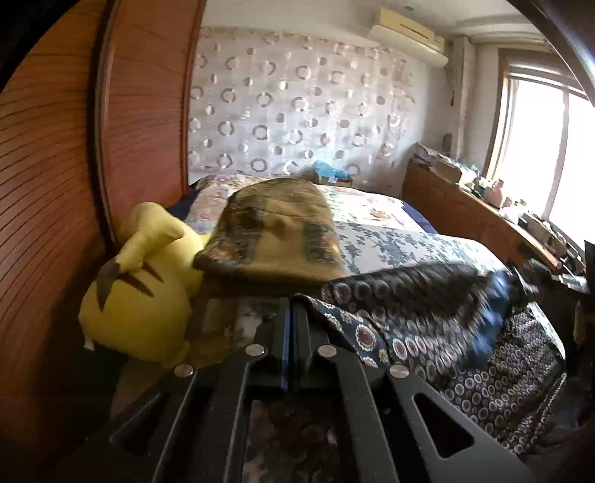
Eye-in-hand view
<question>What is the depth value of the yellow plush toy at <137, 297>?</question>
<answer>32.7 centimeters</answer>
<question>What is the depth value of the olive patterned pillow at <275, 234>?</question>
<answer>30.3 centimeters</answer>
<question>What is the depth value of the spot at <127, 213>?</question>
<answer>58.1 centimeters</answer>
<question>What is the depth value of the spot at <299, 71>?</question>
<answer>152.8 centimeters</answer>
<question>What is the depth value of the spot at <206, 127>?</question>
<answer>171.2 centimeters</answer>
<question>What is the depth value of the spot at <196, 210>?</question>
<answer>84.4 centimeters</answer>
